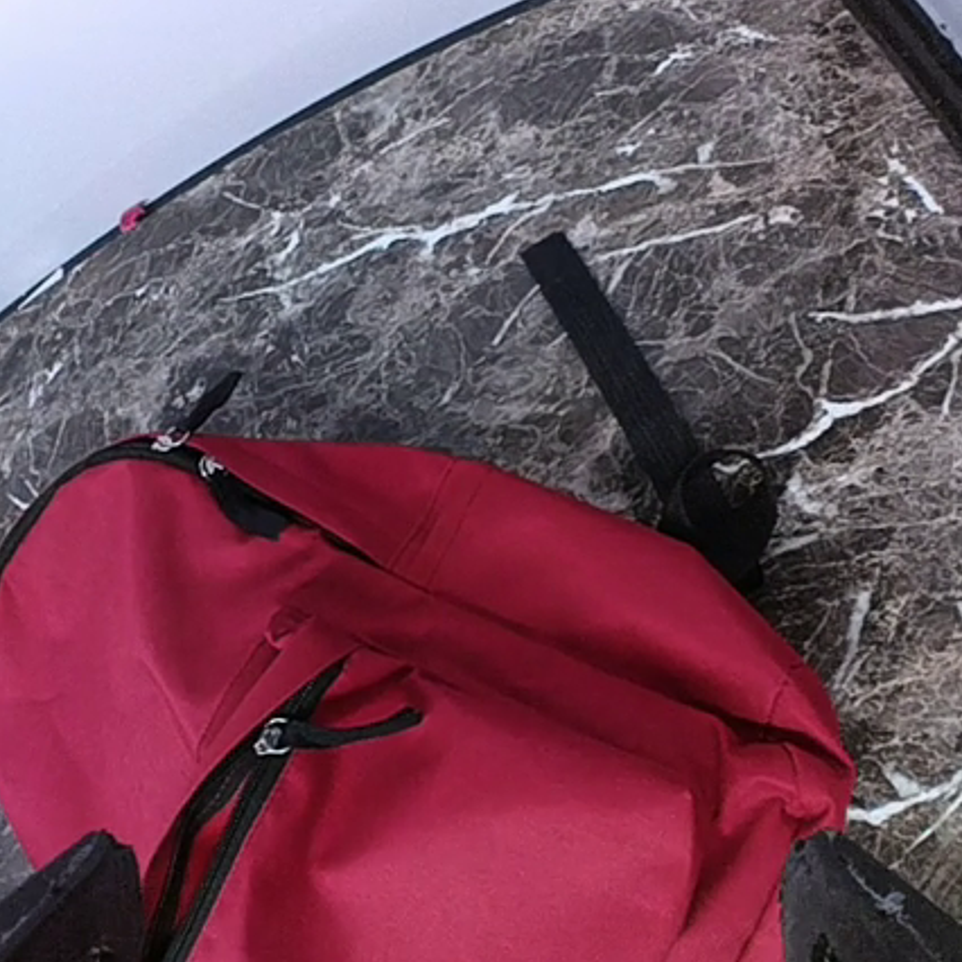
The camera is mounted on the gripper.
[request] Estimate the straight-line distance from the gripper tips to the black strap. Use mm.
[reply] 287
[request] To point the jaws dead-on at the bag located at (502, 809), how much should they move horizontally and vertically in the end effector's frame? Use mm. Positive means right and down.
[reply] (13, 103)
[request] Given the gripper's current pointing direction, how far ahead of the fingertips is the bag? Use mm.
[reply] 104
